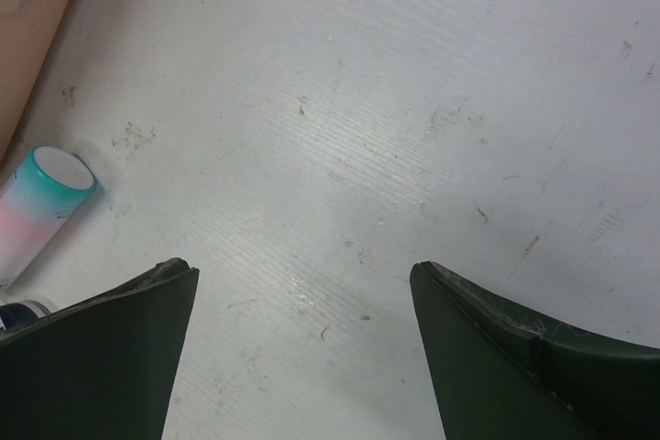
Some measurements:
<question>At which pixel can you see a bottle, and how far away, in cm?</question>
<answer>(x=11, y=229), 26.7 cm</answer>
